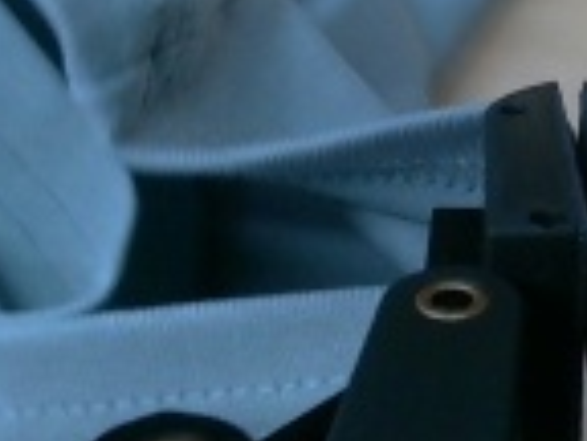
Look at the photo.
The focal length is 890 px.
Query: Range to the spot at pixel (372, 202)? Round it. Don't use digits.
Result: Seven inches
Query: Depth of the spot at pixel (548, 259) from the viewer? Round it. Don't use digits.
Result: Three inches
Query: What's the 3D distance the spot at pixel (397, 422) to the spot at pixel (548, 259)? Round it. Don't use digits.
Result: One inch
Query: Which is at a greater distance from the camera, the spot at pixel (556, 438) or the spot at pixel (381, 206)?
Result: The spot at pixel (381, 206)
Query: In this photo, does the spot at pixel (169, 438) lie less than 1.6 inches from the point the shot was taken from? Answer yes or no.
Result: No
